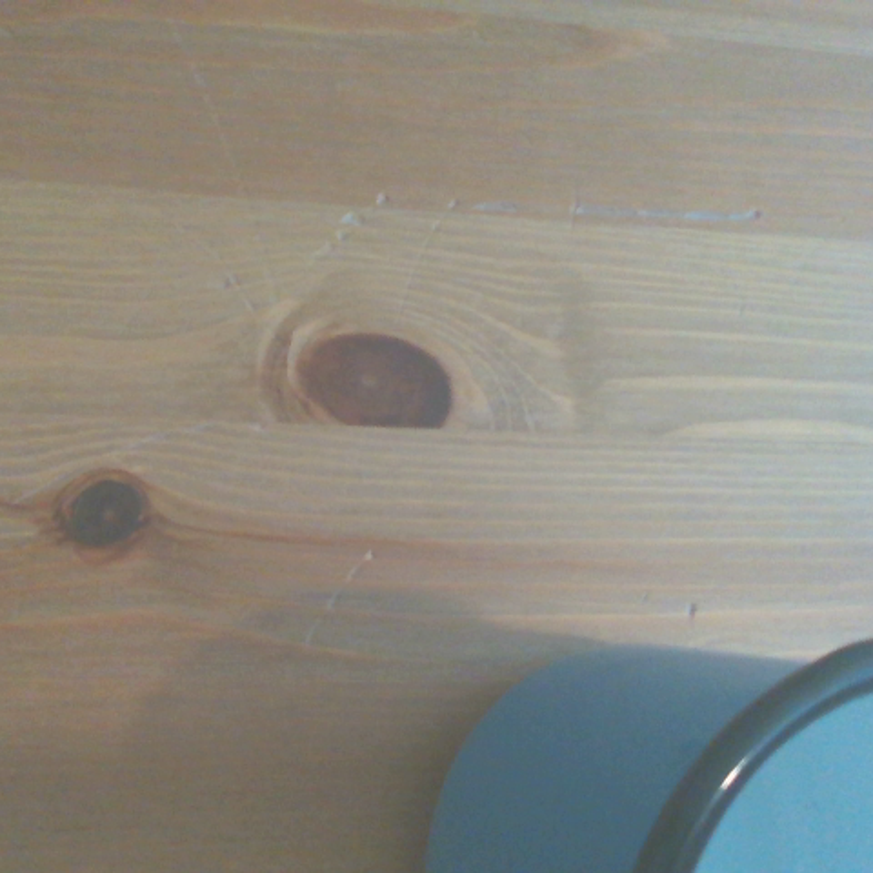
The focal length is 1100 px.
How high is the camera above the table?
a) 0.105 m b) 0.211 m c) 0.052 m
b) 0.211 m

